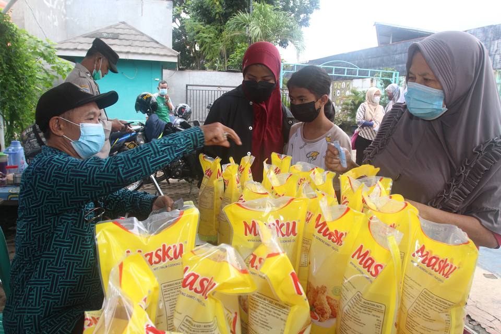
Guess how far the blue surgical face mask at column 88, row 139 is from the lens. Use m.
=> It's roughly 1.097 metres from the lens.
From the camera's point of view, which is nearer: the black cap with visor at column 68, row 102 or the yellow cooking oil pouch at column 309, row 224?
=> That's the yellow cooking oil pouch.
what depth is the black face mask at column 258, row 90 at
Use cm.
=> Depth: 159.0 centimetres.
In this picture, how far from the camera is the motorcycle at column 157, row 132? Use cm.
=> Maybe 353.5 centimetres.
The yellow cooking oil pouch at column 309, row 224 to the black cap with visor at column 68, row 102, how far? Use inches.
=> Approximately 32.1 inches.
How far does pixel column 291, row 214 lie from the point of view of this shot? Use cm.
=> It's about 78.0 centimetres away.
